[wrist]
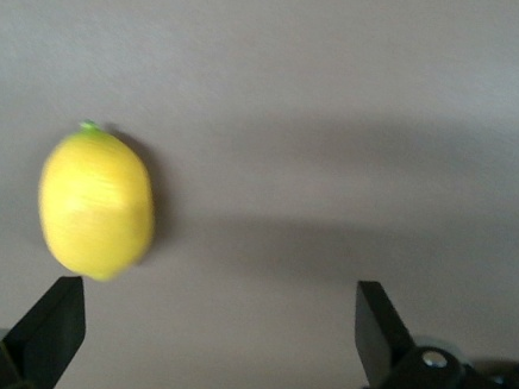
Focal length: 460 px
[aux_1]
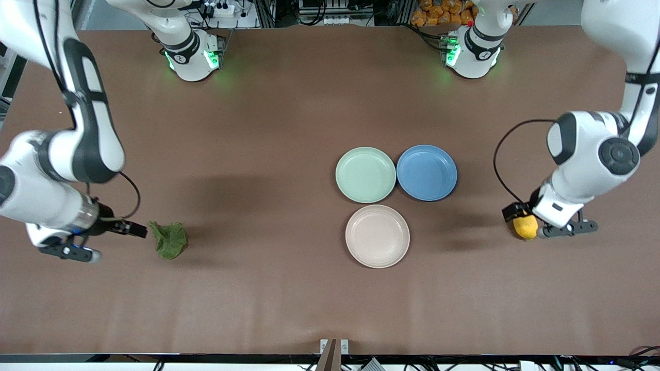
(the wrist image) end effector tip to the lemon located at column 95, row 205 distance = 12.3cm
